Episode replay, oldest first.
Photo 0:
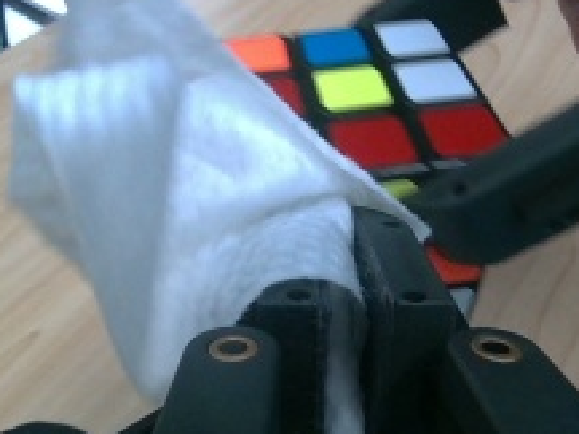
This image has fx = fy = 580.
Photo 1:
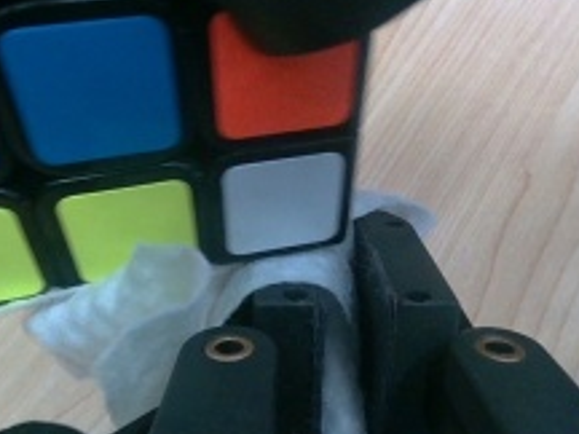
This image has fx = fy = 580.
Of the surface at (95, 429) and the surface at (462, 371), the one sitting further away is the surface at (95, 429).
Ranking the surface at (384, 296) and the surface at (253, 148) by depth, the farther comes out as the surface at (384, 296).
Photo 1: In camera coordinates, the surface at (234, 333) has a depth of 8.3 cm.
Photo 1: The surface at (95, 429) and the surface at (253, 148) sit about 15.0 cm from each other.
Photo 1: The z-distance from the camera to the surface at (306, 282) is 9.5 cm.
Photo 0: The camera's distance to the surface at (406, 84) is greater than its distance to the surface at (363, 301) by 4.4 cm.
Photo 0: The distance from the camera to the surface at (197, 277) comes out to 9.1 cm.
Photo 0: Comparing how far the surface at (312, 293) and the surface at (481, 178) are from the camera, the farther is the surface at (481, 178).
